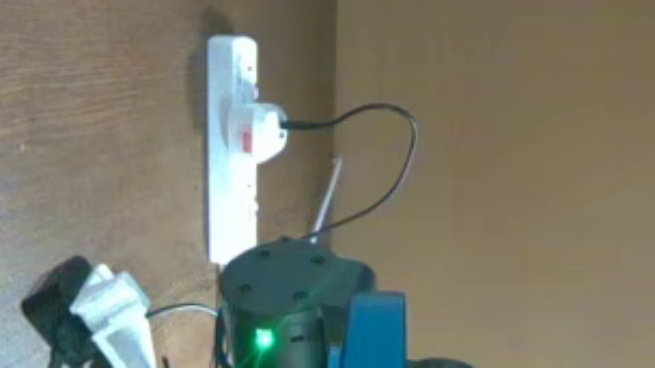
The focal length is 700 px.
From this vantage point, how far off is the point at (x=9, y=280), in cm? 40.7
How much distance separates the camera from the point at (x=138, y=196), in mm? 534
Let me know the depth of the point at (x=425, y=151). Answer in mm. 995
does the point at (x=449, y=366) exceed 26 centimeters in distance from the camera yes
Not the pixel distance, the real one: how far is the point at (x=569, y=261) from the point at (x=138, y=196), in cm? 64.3
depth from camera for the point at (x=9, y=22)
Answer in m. 0.396
